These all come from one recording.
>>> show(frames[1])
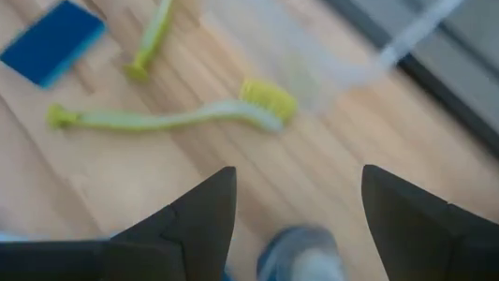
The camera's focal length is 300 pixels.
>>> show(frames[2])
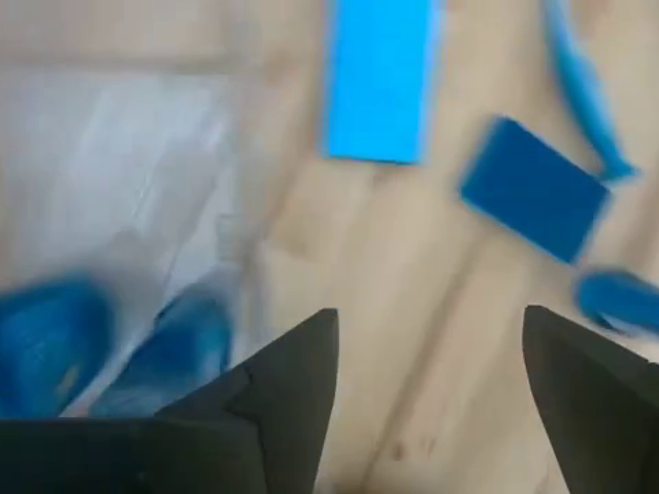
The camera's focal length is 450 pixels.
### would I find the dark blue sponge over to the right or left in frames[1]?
left

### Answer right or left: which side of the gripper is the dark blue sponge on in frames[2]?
right

